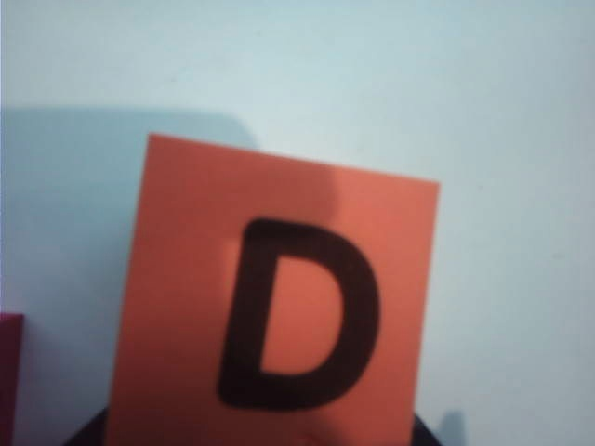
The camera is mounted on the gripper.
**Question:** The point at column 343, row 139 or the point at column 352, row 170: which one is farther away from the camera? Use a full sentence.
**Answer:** Between the point at column 343, row 139 and the point at column 352, row 170, the object deeper in the scene is the point at column 343, row 139.

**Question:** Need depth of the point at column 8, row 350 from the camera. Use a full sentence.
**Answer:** The camera sees the point at column 8, row 350 at a depth of 4.0 in.

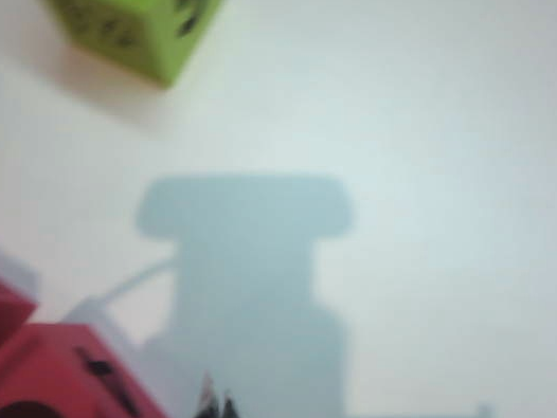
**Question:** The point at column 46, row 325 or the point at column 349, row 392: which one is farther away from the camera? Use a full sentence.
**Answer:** Between the point at column 46, row 325 and the point at column 349, row 392, the object deeper in the scene is the point at column 349, row 392.

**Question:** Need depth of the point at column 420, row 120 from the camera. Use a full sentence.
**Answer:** The camera sees the point at column 420, row 120 at a depth of 8.2 in.

